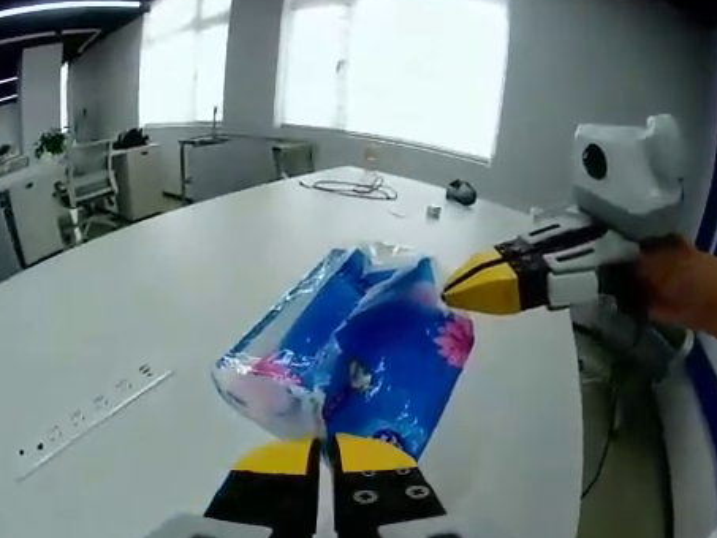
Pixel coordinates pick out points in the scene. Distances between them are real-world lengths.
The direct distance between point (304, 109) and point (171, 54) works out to 2.07 m.
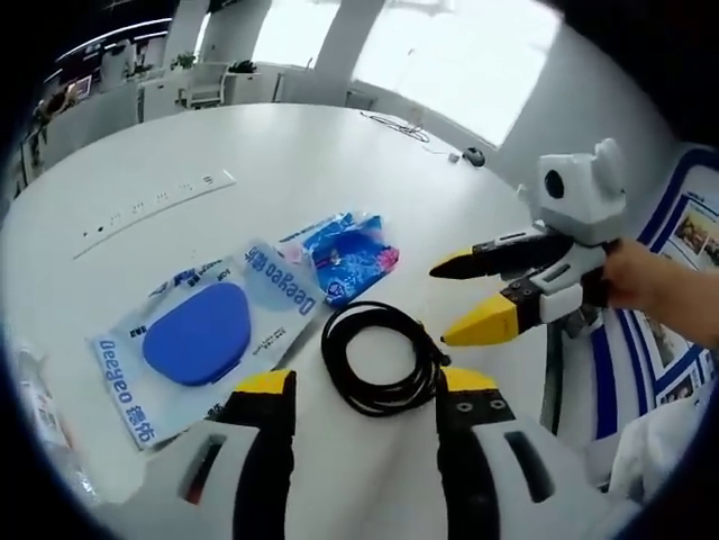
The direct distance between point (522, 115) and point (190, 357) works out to 2.35 m.
